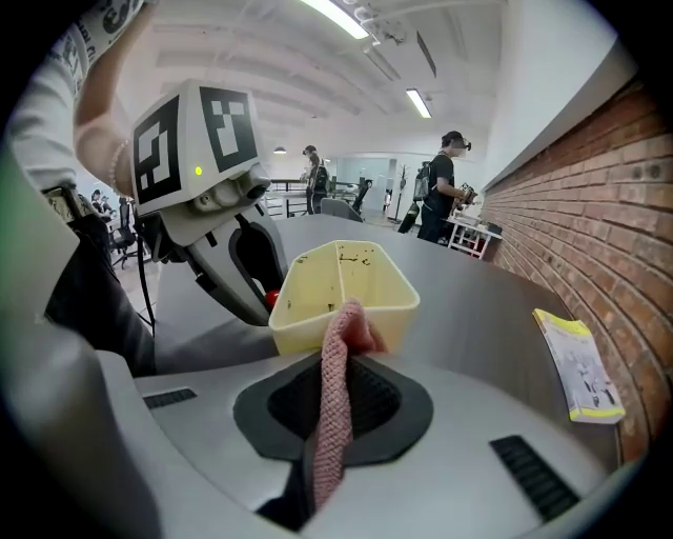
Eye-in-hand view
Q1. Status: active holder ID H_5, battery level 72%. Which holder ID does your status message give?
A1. The active holder ID is H_5.

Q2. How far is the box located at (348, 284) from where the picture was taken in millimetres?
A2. 209 mm

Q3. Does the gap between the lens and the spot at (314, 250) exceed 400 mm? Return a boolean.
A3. false

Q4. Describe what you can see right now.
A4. A gripper holds a pink textured cloth against a pale yellow divided container on a dark table, with a second marker-covered gripper beside it, a brick wall on the right and people in the background.

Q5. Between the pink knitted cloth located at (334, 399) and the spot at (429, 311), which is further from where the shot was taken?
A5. the spot at (429, 311)

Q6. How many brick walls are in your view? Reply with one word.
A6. One

